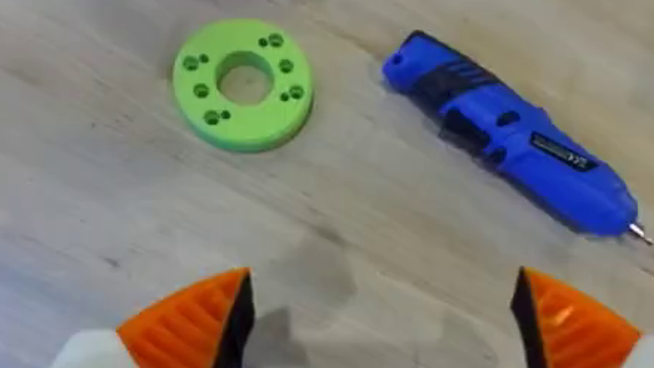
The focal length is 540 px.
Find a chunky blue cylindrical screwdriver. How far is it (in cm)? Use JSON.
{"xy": [501, 128], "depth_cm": 36.6}
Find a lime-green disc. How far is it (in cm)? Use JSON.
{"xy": [238, 42], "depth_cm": 35.8}
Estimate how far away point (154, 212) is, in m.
0.348
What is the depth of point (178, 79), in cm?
34.7
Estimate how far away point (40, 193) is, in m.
0.336
